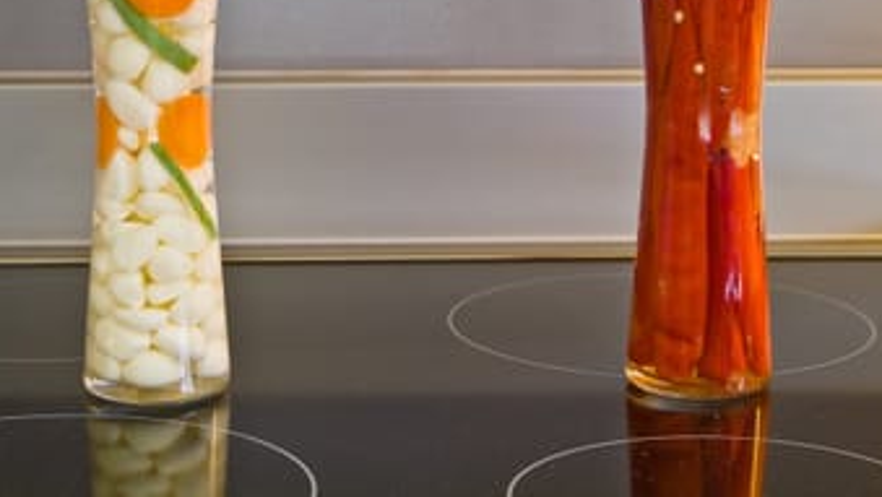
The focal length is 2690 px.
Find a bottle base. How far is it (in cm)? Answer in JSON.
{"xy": [693, 389], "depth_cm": 110.1}
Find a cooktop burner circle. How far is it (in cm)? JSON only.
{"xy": [602, 323], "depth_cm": 120.8}
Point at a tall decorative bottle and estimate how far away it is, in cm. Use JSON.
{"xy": [152, 58], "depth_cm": 107.5}
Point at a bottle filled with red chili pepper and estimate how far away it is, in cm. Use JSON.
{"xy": [701, 53], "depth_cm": 107.7}
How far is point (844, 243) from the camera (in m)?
1.33
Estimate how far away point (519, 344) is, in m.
1.18
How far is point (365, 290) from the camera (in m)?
1.26
